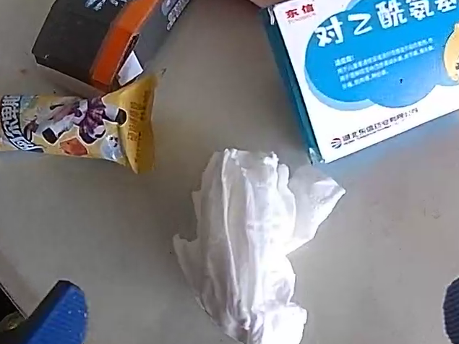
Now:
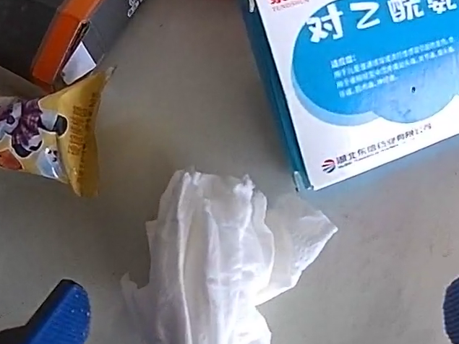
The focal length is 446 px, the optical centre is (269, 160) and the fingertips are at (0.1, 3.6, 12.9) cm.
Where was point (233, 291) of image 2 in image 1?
[265, 236]
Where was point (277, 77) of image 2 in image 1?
[293, 75]
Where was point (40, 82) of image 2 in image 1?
[99, 83]
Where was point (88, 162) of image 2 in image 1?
[144, 146]
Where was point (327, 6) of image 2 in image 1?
[330, 18]
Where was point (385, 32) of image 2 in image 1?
[376, 36]
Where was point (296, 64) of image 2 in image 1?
[308, 64]
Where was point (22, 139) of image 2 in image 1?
[88, 129]
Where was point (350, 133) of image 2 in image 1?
[352, 116]
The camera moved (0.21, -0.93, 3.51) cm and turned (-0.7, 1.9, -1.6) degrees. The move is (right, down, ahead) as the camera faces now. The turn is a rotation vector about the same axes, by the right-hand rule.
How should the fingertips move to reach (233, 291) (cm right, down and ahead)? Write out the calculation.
In image 1: (265, 236)
Lens distortion: small
With the camera's turn undone = (265, 236) rotated by (0.7, -1.9, 1.6) degrees = (248, 230)
Shift in y = 230 − 291 = -61 px
Pixels from centre = 230 − 160 = 70 px
Depth = (focal length × move down − pixels from centre × move ahead) ÷ shift = (446 × (-0.93) − 70 × 3.51) ÷ (-61) = (-414.78 − 245.7) ÷ (-61) = -660.48 ÷ (-61) = 10.8 cm
Right of the camera = (x − centre x) × depth ÷ focal length = (233 − 269) × 10.8 ÷ 446 = -0.9 cm
Down from the camera = (y − centre y) × depth ÷ focal length = (291 − 160) × 10.8 ÷ 446 = 3.2 cm
From the fingertips = (right, down, depth) − fingertips = (-0.9, 3.2, 10.8) − (0.1, 3.6, 12.9) = (-1.0, -0.4, -2.1) cm
Between the fingers? yes
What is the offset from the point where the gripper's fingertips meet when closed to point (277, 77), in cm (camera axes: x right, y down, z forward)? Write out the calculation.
In image 1: (293, 75)
Lens distortion: small
With the camera's turn undone = (293, 75) rotated by (0.7, -1.9, 1.6) degrees = (281, 70)
Shift in y = 70 − 77 = -7 px, too small to triangulate
Depth ≈ 11.8 cm
Right of the camera = (x − centre x) × depth ÷ focal length = (277 − 269) × 11.8 ÷ 446 = 0.2 cm
Down from the camera = (y − centre y) × depth ÷ focal length = (77 − 160) × 11.8 ÷ 446 = -2.2 cm
From the fingertips = (right, down, depth) − fingertips = (0.2, -2.2, 11.8) − (0.1, 3.6, 12.9) = (0.1, -5.8, -1.1) cm
Between the fingers? no
